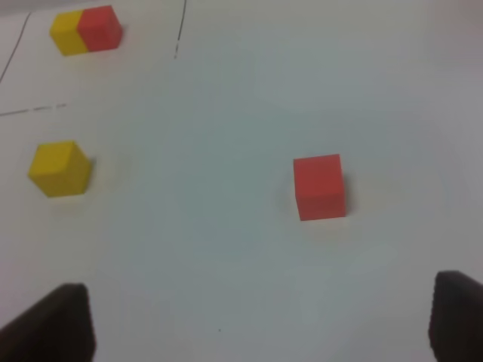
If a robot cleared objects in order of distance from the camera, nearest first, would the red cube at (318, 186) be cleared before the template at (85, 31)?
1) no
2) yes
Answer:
2
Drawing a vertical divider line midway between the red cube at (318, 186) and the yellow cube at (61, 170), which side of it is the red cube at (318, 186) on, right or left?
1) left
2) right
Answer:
2
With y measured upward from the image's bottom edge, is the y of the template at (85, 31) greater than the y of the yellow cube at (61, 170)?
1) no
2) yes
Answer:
2
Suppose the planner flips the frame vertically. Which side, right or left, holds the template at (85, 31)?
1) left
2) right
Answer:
1
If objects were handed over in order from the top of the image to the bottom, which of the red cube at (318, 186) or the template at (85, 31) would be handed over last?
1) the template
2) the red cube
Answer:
2
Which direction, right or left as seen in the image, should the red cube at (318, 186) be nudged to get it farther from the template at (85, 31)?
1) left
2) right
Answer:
2
